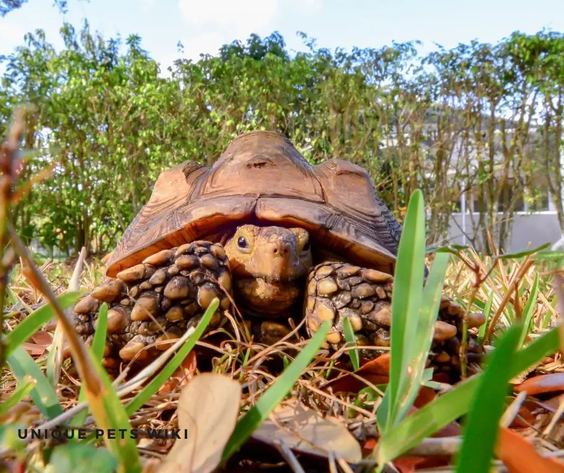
- Let me know the depth of the sulcata tortoise located at (257, 254). Reply in plain English.
- Depth: 0.487 meters.
- How far away from the viewer does the spot at (234, 394) sit? Reply in plain English.
- About 0.282 meters from the camera.
- Using depth, how far is the spot at (234, 394) from the sulcata tortoise located at (257, 254)? Reply in plain English.
- Around 0.211 meters, point to point.
